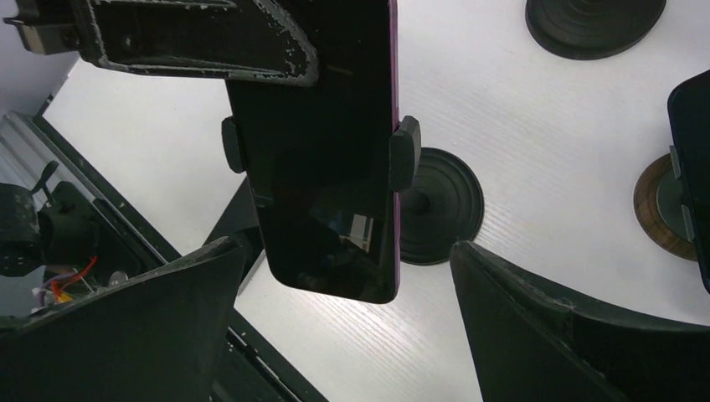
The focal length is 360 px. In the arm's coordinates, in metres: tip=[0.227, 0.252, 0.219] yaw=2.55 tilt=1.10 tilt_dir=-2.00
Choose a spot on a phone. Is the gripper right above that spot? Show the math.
Phone: at (316, 130)
Where the gripper would land: (355, 245)
Error right in the image ≈ -0.006 m
Error up in the image ≈ 0.043 m
Image right, in the arm's axes = (cos(yaw), sin(yaw)) = (cos(2.55), sin(2.55)) = (-0.830, 0.558)
Image up, in the arm's axes = (-sin(yaw), cos(yaw)) = (-0.558, -0.830)
Move = error right · image right + error up · image up = -0.006 · (-0.830, 0.558) + 0.043 · (-0.558, -0.830) = (-0.019, -0.039) m
New position = tip + move = (0.227, 0.252) + (-0.019, -0.039) = (0.208, 0.213) m
Length of the move = √((-0.019)² + (-0.039)²) = 0.043 m
Lined up (within 0.02 m)? 0.043 ≥ 0.02, so no
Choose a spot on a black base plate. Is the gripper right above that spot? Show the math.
Black base plate: at (442, 201)
Where the gripper would land: (355, 245)
Error right in the image ≈ 0.027 m
Error up in the image ≈ 0.054 m
Image right, in the arm's axes = (cos(yaw), sin(yaw)) = (cos(2.55), sin(2.55)) = (-0.830, 0.558)
Image up, in the arm's axes = (-sin(yaw), cos(yaw)) = (-0.558, -0.830)
Move = error right · image right + error up · image up = 0.027 · (-0.830, 0.558) + 0.054 · (-0.558, -0.830) = (-0.053, -0.030) m
New position = tip + move = (0.227, 0.252) + (-0.053, -0.030) = (0.174, 0.222) m
Length of the move = √((-0.053)² + (-0.030)²) = 0.061 m
Lined up (within 0.02 m)? 0.061 ≥ 0.02, so no
